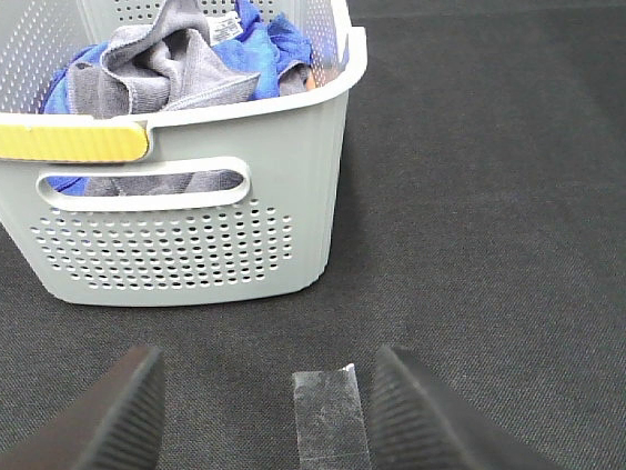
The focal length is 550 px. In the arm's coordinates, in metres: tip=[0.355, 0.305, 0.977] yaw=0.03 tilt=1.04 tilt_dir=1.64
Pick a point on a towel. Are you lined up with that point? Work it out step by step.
Towel: pixel (165, 61)
Where the gripper would land if lowered straight down: below the image
Gap right in the image ≈ -0.079 m
Gap up in the image ≈ 0.304 m
Image right, in the arm's axes = (cos(yaw), sin(yaw)) = (cos(0.03), sin(0.03)) = (1.000, 0.030)
Image up, in the arm's axes = (-sin(yaw), cos(yaw)) = (-0.030, 1.000)
Move = gap right * image right + gap up * image up = -0.079 * (1.000, 0.030) + 0.304 * (-0.030, 1.000) = (-0.088, 0.302) m
Goal = tip + move = (0.355, 0.305) + (-0.088, 0.302) = (0.267, 0.607) m
Length of the move = sqrt((-0.088)^2 + 0.302^2) = 0.315 m
Lined up (within 0.02 m)? 0.315 >= 0.02, so no
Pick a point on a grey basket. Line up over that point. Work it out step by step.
Grey basket: pixel (194, 238)
Where the gripper would land if lowered straight down: below the image
Gap right in the image ≈ -0.054 m
Gap up in the image ≈ 0.175 m
Image right, in the arm's axes = (cos(yaw), sin(yaw)) = (cos(0.03), sin(0.03)) = (1.000, 0.030)
Image up, in the arm's axes = (-sin(yaw), cos(yaw)) = (-0.030, 1.000)
Move = gap right * image right + gap up * image up = -0.054 * (1.000, 0.030) + 0.175 * (-0.030, 1.000) = (-0.059, 0.173) m
Goal = tip + move = (0.355, 0.305) + (-0.059, 0.173) = (0.296, 0.478) m
Length of the move = sqrt((-0.059)^2 + 0.173^2) = 0.183 m
Lined up to begin with (within 0.02 m)? 0.183 >= 0.02, so no
